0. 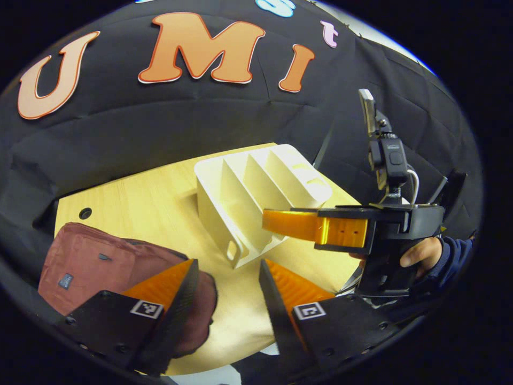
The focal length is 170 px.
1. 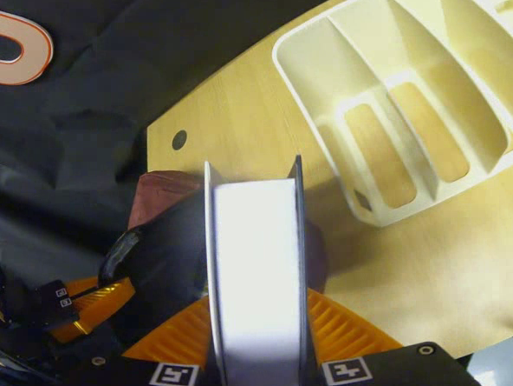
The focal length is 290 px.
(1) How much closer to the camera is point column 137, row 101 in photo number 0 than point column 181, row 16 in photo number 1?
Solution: 29.2 centimeters
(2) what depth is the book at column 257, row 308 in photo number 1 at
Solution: 10.5 centimeters
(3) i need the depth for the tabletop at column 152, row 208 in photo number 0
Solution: 21.7 centimeters
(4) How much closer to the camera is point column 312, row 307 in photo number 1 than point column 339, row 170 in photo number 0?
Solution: 33.6 centimeters
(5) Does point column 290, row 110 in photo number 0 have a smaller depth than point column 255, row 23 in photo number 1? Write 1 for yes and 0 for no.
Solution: 1
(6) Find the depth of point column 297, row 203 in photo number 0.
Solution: 19.3 centimeters
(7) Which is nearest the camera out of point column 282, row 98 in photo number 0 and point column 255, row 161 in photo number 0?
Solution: Point column 255, row 161 in photo number 0
